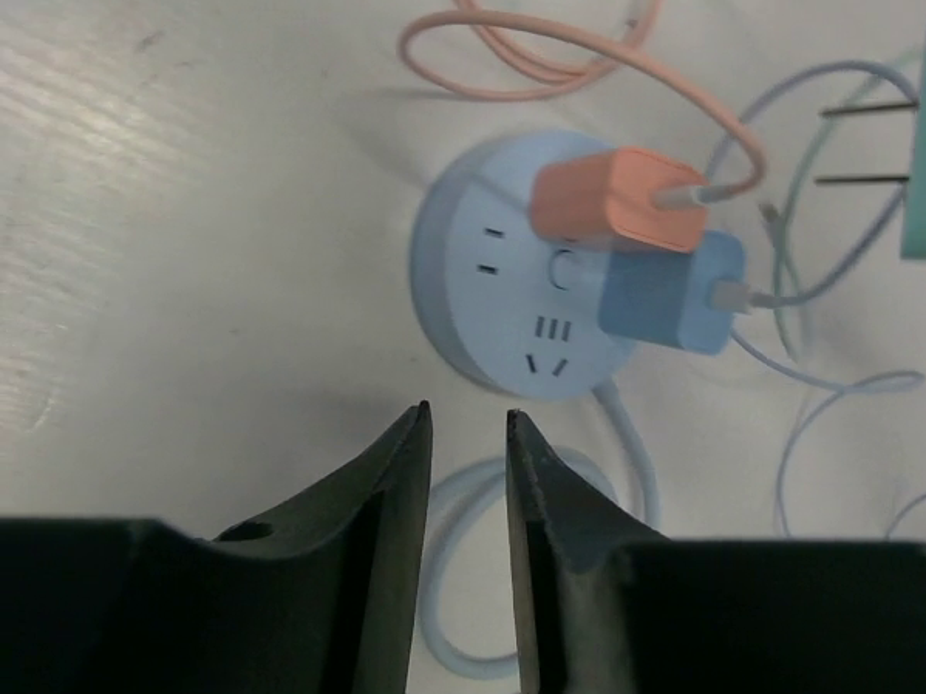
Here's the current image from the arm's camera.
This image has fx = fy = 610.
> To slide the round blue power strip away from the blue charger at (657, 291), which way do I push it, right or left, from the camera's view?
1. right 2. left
2.
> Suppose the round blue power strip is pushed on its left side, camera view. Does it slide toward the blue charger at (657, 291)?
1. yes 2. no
1.
